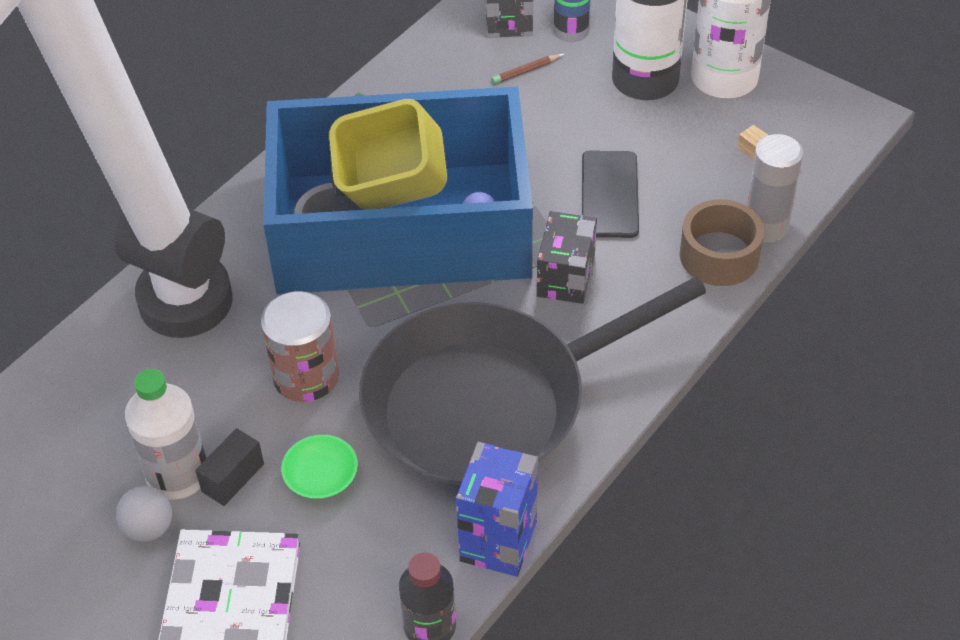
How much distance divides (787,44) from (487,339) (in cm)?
149.6

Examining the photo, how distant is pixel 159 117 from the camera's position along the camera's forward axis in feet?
9.68

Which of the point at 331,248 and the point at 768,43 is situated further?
the point at 768,43

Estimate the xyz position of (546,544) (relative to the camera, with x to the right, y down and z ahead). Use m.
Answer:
(0.068, 0.231, 1.621)

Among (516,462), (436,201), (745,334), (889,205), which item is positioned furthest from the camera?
(889,205)

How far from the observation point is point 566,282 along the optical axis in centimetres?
179.8

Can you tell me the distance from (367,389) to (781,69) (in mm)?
750

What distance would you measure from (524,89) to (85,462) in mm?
753

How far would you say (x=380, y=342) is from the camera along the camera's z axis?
5.695ft

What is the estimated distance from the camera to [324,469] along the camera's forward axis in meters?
1.68

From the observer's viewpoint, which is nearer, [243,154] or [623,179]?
[623,179]

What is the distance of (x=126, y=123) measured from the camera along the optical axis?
5.037 feet

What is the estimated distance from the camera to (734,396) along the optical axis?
2.52m

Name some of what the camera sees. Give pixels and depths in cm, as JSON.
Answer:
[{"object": "bottle", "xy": [165, 435], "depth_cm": 157.8}, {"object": "can", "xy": [300, 346], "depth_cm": 166.1}]

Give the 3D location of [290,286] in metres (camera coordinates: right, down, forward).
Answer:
(-0.220, -0.039, 1.832)

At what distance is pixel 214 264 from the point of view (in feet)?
5.80

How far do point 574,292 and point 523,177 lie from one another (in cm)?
14.4

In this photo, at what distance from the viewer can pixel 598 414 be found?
1724 millimetres
